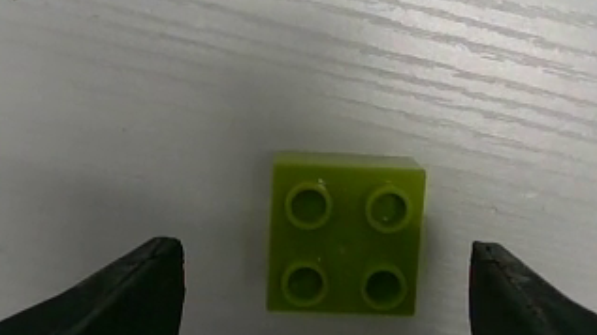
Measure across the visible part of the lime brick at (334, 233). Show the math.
Real size ~ 3.1 cm
Endpoints: (272, 231), (420, 237)
Size in pixels = sqrt((420 - 272)**2 + (237 - 231)**2) = 148 px
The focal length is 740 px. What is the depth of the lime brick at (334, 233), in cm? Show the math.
Depth = focal length * real size / size in pixels = 740 * 3.1 / 148 = 15.5 cm
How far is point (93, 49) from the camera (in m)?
0.163
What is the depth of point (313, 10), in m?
0.165
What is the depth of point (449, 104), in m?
0.169
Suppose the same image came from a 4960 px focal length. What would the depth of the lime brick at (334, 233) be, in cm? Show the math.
Depth = focal length * real size / size in pixels = 4960 * 3.1 / 148 = 103.9 cm
